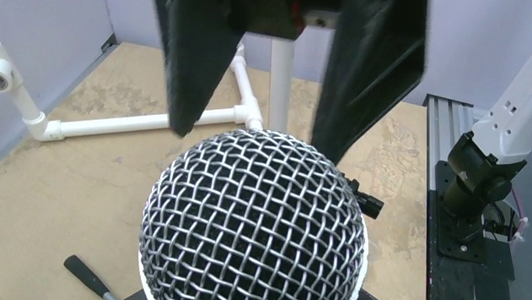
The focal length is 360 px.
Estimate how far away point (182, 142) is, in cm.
64.8
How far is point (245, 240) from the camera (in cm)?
6.9
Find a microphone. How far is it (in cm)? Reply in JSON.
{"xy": [255, 234], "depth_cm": 6.9}
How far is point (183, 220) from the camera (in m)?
0.071
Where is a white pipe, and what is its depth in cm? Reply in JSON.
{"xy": [279, 92], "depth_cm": 41.0}
